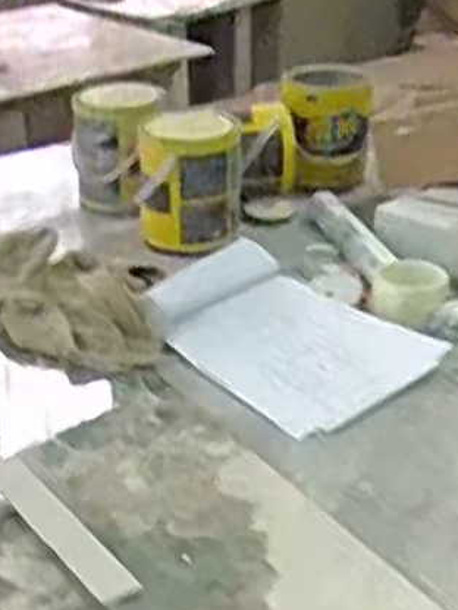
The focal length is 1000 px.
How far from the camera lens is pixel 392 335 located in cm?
117.8

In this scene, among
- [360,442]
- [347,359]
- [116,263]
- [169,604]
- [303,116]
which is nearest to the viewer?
[169,604]

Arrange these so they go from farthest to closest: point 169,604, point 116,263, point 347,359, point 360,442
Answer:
point 116,263 > point 347,359 > point 360,442 > point 169,604

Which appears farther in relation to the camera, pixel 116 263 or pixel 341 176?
pixel 341 176

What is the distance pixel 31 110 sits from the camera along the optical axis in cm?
274.4

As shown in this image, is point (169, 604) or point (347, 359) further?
point (347, 359)

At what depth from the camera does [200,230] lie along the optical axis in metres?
1.419

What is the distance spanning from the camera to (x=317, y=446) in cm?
104.2

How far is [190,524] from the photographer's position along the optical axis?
0.916 metres

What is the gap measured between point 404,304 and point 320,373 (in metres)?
0.176

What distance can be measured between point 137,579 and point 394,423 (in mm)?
360

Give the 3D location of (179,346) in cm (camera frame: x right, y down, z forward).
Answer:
(-5.8, 5.0, 118.7)

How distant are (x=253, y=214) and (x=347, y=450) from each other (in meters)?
0.631

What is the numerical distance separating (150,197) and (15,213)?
1.246 ft

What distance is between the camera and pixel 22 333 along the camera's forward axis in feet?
3.910

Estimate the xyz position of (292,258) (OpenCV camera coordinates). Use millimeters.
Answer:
(91, -65, 1491)

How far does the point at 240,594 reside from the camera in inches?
32.89

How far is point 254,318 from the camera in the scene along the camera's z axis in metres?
1.213

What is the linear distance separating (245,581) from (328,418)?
10.45 inches

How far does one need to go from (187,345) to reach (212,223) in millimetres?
286

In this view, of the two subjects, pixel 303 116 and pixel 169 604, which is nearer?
pixel 169 604

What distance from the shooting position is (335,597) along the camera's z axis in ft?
2.761

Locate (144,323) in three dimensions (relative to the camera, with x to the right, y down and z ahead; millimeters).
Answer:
(-101, 22, 1198)
